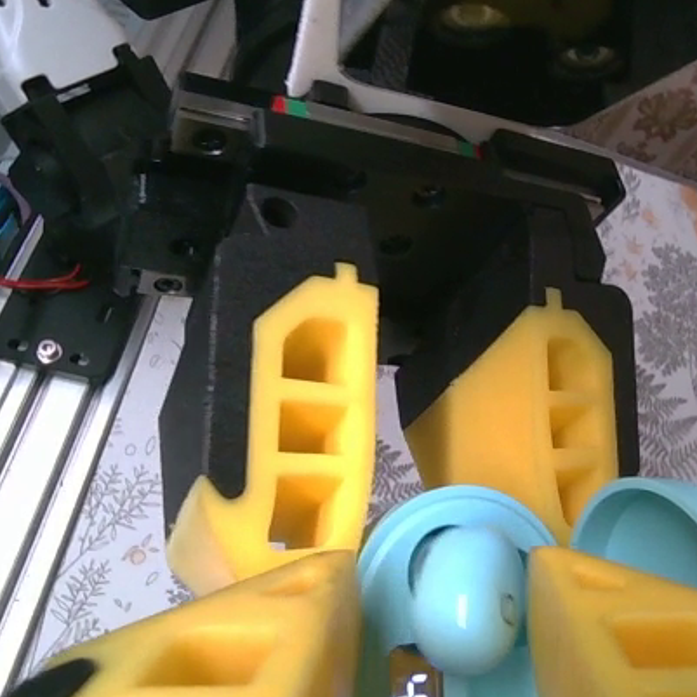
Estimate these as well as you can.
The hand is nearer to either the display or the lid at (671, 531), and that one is the display.
